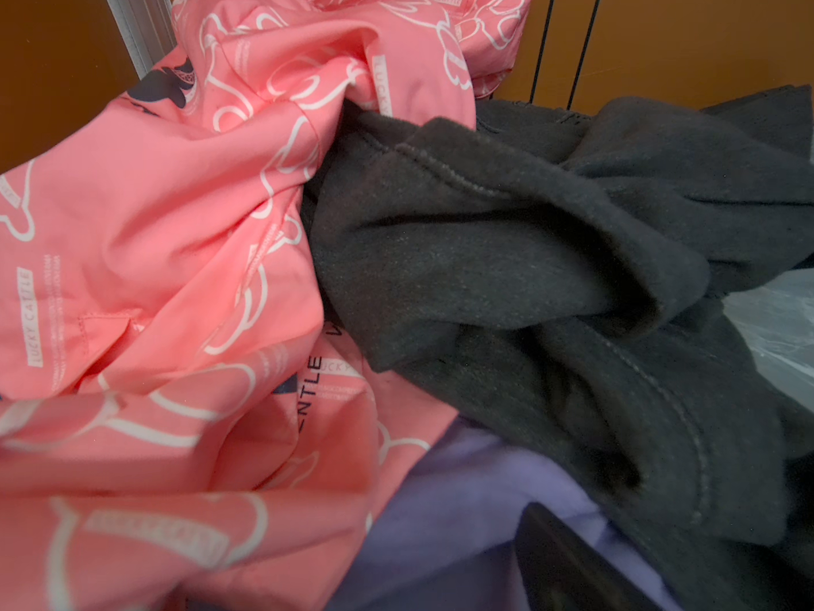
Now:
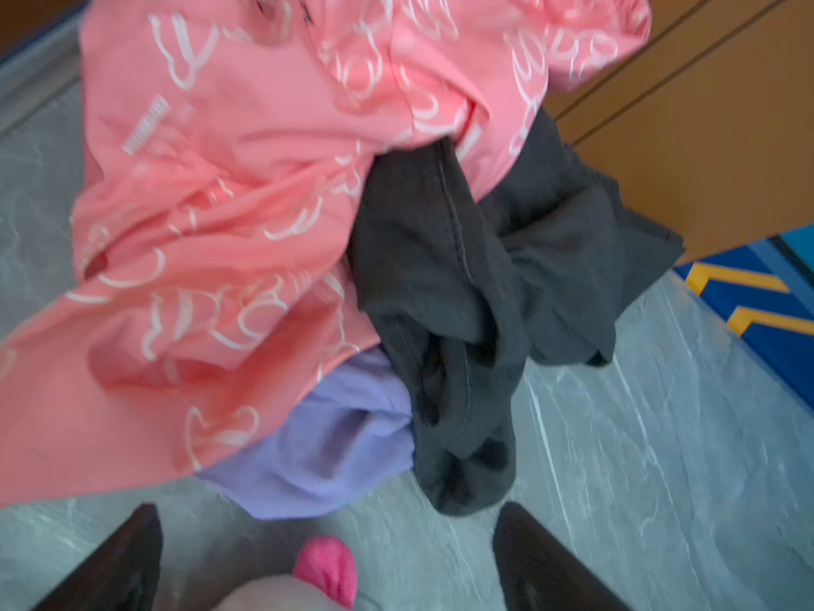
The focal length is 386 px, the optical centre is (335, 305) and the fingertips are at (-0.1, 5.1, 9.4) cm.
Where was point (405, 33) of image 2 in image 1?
[237, 45]
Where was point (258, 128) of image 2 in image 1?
[121, 221]
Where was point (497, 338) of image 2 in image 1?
[628, 263]
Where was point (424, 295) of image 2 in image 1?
[449, 280]
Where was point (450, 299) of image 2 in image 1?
[493, 258]
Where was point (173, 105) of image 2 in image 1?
[35, 268]
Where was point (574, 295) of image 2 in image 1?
[698, 163]
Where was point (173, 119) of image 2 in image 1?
[46, 286]
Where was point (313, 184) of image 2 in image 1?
[243, 258]
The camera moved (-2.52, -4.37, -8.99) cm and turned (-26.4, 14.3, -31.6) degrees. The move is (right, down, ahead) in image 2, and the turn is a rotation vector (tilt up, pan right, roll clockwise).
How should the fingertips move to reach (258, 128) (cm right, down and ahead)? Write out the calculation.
Same point in image 1: (121, 221)
Lens distortion: small
Without the rotation = (121, 221) rotated by (26.4, -14.3, 31.6) degrees = (51, -270)
Shift in y = -270 - 128 = -398 px
Pixels from centre = -270 - 305 = -575 px
Depth = (focal length * move down - pixels from centre * move ahead) / shift = (386 * (-4.37) - (-575) * (-8.99)) / (-398) = (-1686.82 - 5169.25) / (-398) = -6856.07 / (-398) = 17.2 cm
Right of the camera: about -3.4 cm
Down from the camera: about -7.4 cm
Offset = (right, down, depth) - fingertips = (-3.4, -7.4, 17.2) - (-0.1, 5.1, 9.4) = (-3.3, -12.5, 7.8) cm
Between the fingers? no
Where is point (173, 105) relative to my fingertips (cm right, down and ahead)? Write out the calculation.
Same point in image 1: (35, 268)
Lens distortion: small
Without the rotation = (35, 268) rotated by (26.4, -14.3, 31.6) degrees = (-138, -310)
Shift in y = -310 - 105 = -415 px
Pixels from centre = -310 - 305 = -615 px
Depth = (focal length * move down - pixels from centre * move ahead) / shift = (386 * (-4.37) - (-615) * (-8.99)) / (-415) = (-1686.82 - 5528.85) / (-415) = -7215.67 / (-415) = 17.4 cm
Right of the camera: about -7.3 cm
Down from the camera: about -8.4 cm
Offset = (right, down, depth) - fingertips = (-7.3, -8.4, 17.4) - (-0.1, 5.1, 9.4) = (-7.2, -13.5, 8.0) cm
Between the fingers? no
